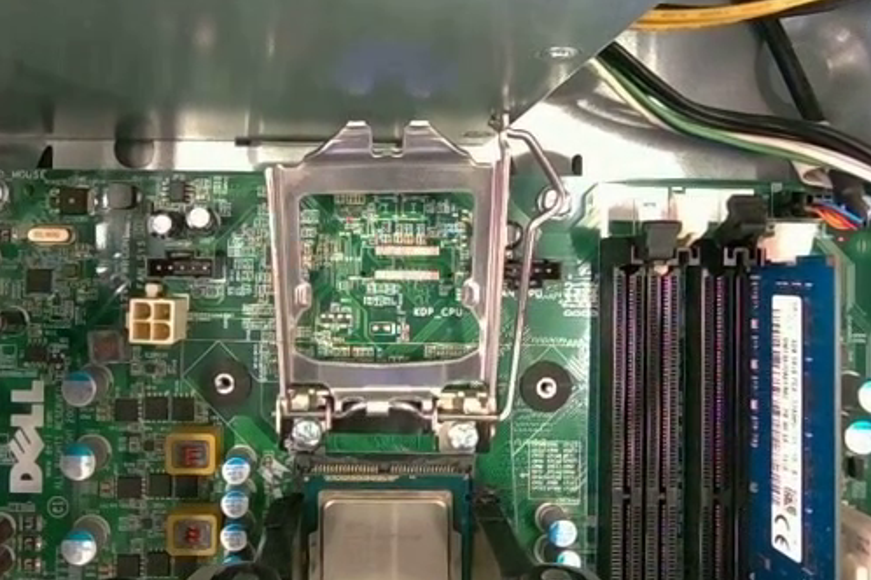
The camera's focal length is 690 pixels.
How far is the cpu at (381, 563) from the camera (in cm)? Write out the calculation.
Real size ≈ 2.9 cm
Opposite edges: (320, 563), (452, 563)
Size in pixels = 452 - 320 = 132 px
Distance from the camera = focal length × real size / size in pixels = 690 × 2.9 / 132 = 15.2 cm
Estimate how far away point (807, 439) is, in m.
0.137
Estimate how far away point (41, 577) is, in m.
0.162
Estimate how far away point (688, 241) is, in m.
0.149
